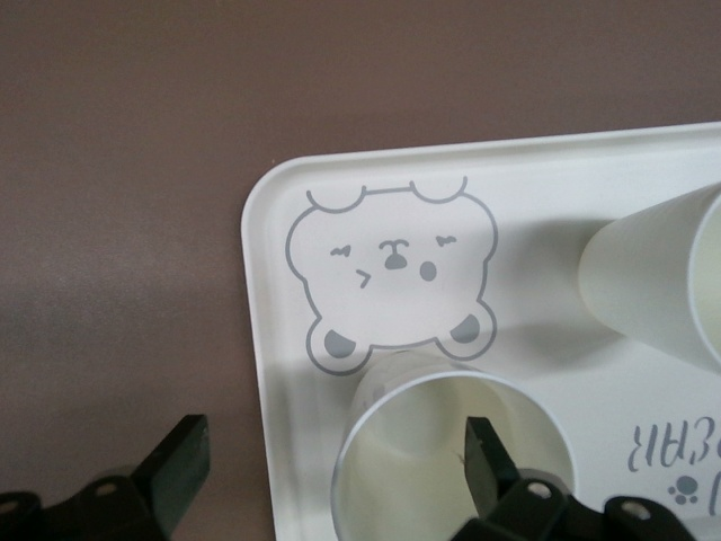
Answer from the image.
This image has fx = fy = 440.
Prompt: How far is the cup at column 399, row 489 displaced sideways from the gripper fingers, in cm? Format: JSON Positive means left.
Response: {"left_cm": -2.6}

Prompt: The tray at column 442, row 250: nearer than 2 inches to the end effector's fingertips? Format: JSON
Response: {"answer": false}

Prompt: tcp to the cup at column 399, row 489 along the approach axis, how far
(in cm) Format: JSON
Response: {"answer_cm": 3.0}

